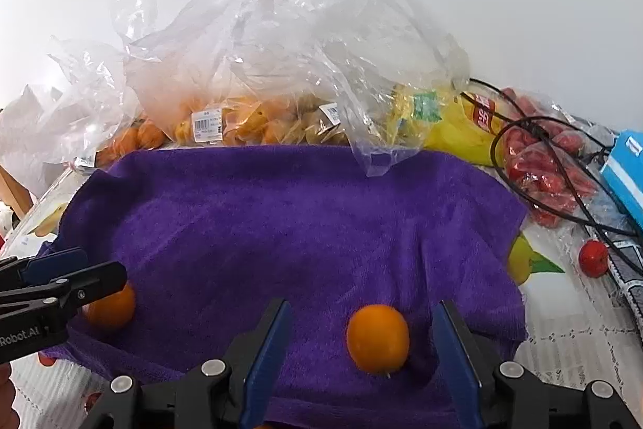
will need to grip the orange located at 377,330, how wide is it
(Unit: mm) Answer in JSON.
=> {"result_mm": 31}
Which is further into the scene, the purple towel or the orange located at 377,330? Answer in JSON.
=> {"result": "purple towel"}
